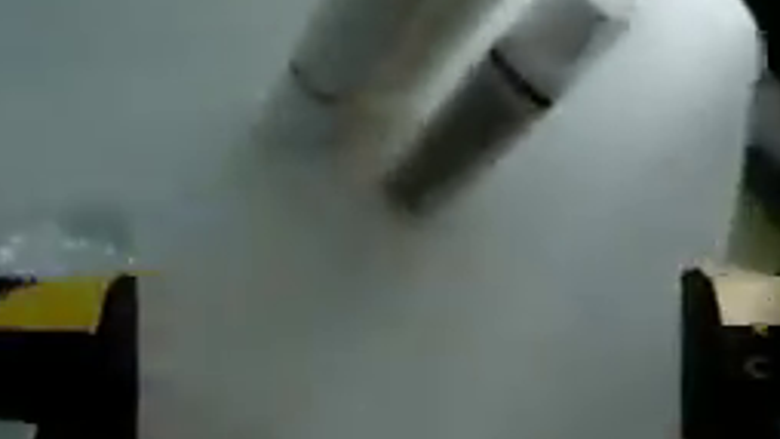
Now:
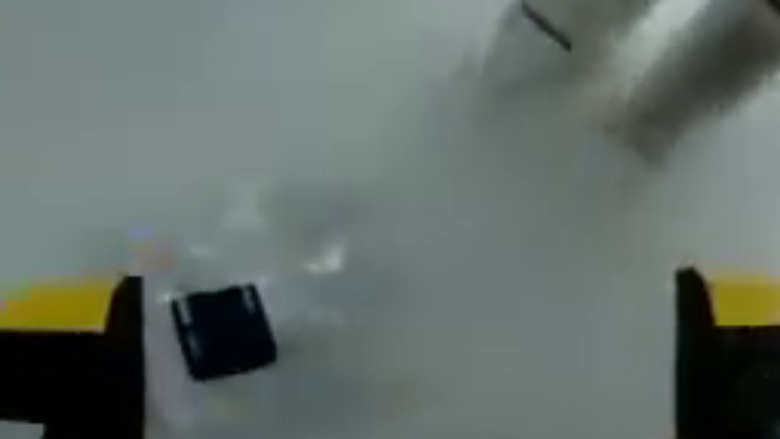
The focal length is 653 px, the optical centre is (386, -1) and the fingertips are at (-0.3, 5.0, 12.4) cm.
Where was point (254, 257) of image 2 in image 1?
[48, 263]
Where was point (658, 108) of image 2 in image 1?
[418, 168]
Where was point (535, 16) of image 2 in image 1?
[300, 75]
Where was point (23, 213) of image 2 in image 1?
out of view
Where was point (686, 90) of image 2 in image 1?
[442, 153]
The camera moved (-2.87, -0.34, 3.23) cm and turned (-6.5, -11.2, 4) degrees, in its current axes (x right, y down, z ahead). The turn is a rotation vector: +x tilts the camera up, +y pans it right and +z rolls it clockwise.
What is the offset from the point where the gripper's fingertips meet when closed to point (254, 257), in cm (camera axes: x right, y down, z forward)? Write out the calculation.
Match in image 1: (48, 263)
Lens distortion: too large to triangulate
Depth ~ 15.5 cm
Right of the camera ~ -3.4 cm
Down from the camera ~ 6.6 cm
From the fingertips = (right, down, depth) - fingertips = (-3.4, 6.6, 15.5) - (-0.3, 5.0, 12.4) = (-3.1, 1.6, 3.1) cm
Between the fingers? no
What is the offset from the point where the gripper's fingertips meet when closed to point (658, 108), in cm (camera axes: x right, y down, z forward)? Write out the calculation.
Match in image 1: (418, 168)
Lens distortion: too large to triangulate
Depth ~ 20.4 cm
Right of the camera ~ 9.2 cm
Down from the camera ~ 3.7 cm
From the fingertips = (right, down, depth) - fingertips = (9.2, 3.7, 20.4) - (-0.3, 5.0, 12.4) = (9.5, -1.3, 8.0) cm
Between the fingers? no
